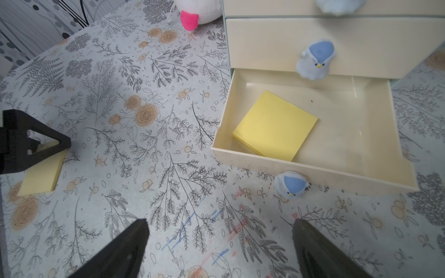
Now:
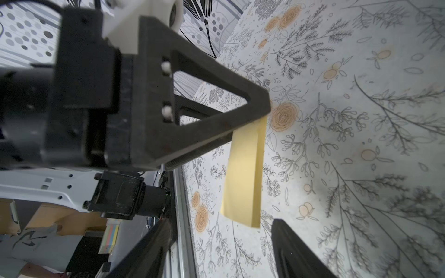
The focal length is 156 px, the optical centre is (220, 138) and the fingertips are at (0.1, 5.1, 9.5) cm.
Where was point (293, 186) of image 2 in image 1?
[142, 169]
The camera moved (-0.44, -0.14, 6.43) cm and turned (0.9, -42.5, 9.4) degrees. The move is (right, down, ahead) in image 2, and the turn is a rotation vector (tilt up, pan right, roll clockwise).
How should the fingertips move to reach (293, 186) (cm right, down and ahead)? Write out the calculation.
In image 1: (142, 169)
Lens distortion: small
Without the rotation = (142, 169) rotated by (-0.9, 42.5, -9.4) degrees = (270, 172)
Disparity in x = 270 - 293 = -23 px
Pixels from centre = 270 - 220 = 50 px
Depth = (focal length * move right - pixels from centre * move ahead) / disparity = (156 * (-0.44) - 50 * 6.43) / (-23) = (-68.64 - 321.5) / (-23) = -390.14 / (-23) = 17.0 cm
Right of the camera: about 8.0 cm
Down from the camera: about 4.8 cm
Offset = (right, down, depth) - fingertips = (8.0, 4.8, 17.0) - (0.1, 5.1, 9.5) = (7.9, -0.3, 7.5) cm
Between the fingers? no
